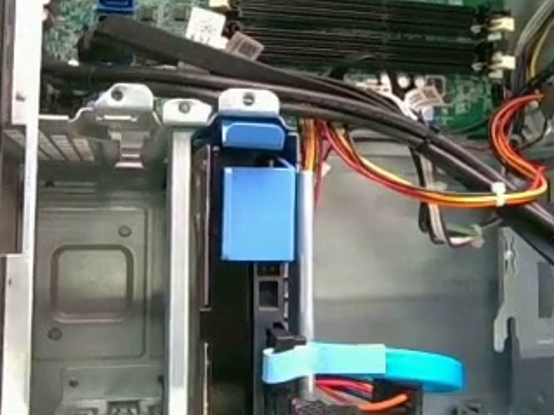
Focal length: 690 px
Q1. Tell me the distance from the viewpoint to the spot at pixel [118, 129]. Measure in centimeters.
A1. That's 21 centimeters.

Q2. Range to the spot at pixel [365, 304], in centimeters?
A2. Roughly 36 centimeters.

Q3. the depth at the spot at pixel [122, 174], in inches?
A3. It's about 13 inches away.

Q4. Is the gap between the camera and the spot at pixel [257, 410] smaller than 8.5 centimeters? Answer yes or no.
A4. No

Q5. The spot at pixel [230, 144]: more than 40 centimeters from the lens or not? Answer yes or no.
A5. No

